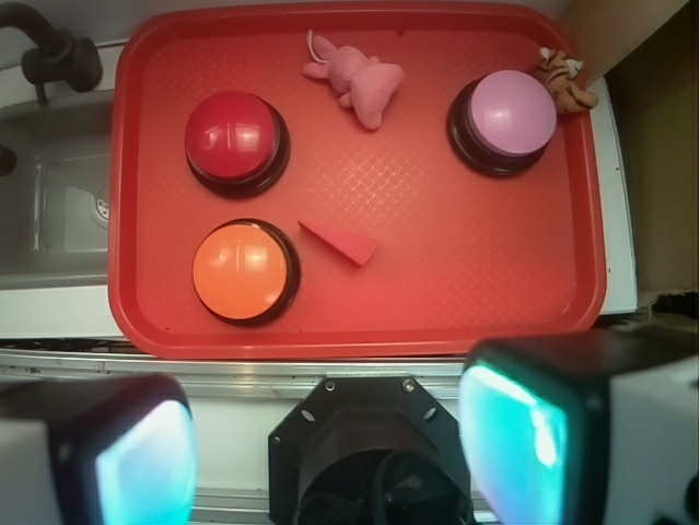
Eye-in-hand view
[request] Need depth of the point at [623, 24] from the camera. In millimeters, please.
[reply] 236 millimeters
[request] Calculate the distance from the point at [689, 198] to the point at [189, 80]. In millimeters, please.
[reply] 419 millimeters
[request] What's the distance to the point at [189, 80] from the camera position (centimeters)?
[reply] 30.8 centimeters
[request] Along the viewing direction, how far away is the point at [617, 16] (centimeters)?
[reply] 24.0 centimeters
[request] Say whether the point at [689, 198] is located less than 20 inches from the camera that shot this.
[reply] Yes
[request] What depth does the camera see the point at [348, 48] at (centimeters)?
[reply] 28.2 centimeters
